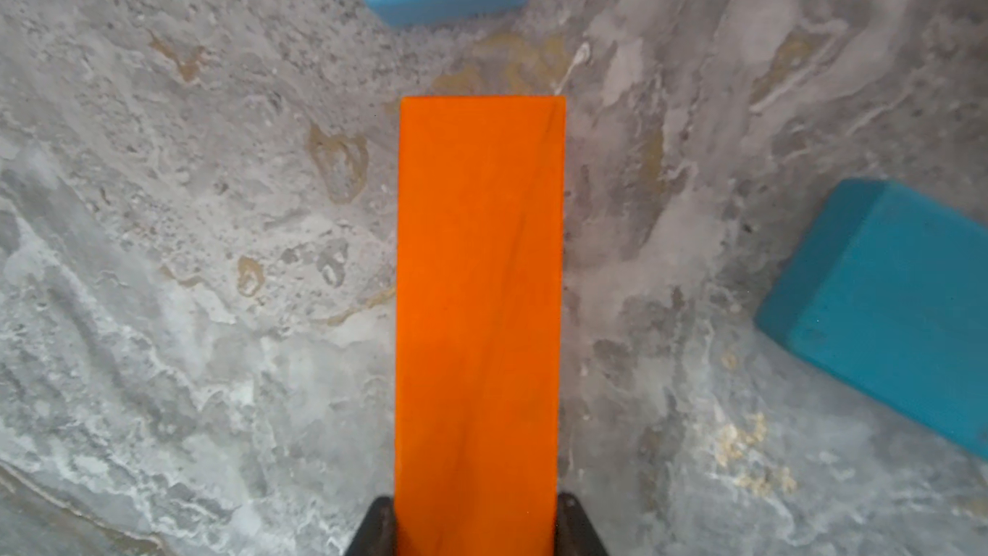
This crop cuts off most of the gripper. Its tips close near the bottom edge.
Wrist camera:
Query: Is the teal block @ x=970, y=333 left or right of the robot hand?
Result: right
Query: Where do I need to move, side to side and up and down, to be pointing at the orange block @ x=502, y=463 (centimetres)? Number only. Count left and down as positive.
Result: [-0.4, -2.0]
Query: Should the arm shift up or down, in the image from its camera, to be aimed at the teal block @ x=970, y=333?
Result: up
